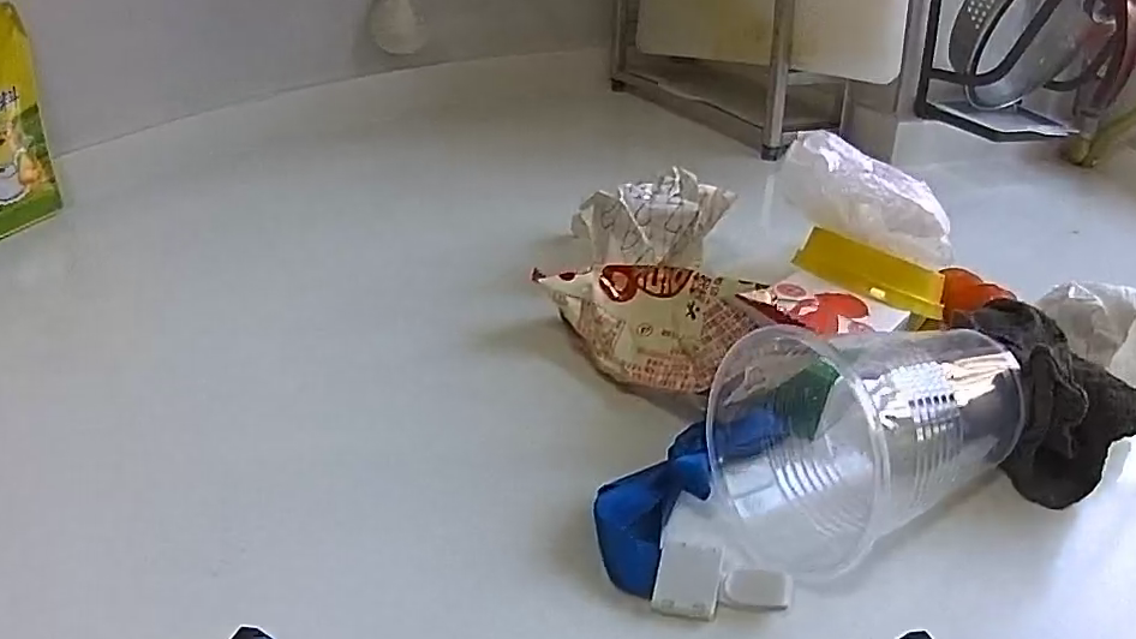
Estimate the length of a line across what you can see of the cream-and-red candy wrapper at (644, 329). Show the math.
Actual span: about 4.7 cm
Edge pixels: (635, 386), (655, 267)
Span in the image = sqrt((655 - 635)^2 + (386 - 267)^2) = 121 px
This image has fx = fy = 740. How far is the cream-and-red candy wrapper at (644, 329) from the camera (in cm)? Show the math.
Distance from the camera = focal length * actual span / span in the image = 740 * 4.7 / 121 = 28.7 cm
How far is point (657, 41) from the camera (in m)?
0.567
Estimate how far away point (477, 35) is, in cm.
55.9
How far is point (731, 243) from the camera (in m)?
0.378
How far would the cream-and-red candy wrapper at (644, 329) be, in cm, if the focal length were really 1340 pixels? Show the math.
Distance from the camera = focal length * actual span / span in the image = 1340 * 4.7 / 121 = 52.0 cm
